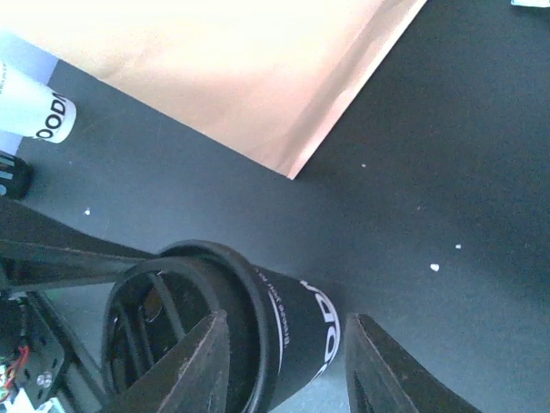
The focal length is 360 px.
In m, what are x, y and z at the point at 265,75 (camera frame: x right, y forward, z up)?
(-0.005, 0.178, 0.065)

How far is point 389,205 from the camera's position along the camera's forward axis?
0.744 feet

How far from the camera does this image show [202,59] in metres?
0.15

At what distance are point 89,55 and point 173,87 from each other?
0.04m

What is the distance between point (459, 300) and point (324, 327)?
7.7cm

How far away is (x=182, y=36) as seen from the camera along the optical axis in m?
0.13

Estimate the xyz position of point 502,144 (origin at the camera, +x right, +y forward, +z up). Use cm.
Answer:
(13.0, 20.1, 3.5)

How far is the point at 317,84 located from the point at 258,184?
101 millimetres

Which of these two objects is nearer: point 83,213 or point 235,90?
point 235,90

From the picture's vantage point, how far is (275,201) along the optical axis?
0.895 ft

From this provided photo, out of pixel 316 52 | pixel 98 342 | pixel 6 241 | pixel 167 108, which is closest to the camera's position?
pixel 6 241

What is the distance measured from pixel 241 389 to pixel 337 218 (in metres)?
0.14

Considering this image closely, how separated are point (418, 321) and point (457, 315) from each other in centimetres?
2.1

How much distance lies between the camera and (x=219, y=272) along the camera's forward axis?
0.14 m

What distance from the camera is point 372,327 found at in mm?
82

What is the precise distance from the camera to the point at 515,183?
0.632 feet

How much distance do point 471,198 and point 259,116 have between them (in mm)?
129

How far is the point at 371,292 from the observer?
0.722 feet

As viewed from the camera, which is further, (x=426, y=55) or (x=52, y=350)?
(x=52, y=350)

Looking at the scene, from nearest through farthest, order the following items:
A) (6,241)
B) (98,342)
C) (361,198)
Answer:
1. (6,241)
2. (361,198)
3. (98,342)

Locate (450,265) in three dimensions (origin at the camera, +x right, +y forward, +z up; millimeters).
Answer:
(100, 201, -33)

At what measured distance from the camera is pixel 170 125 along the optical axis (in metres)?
0.36

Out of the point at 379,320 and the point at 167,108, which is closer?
the point at 167,108
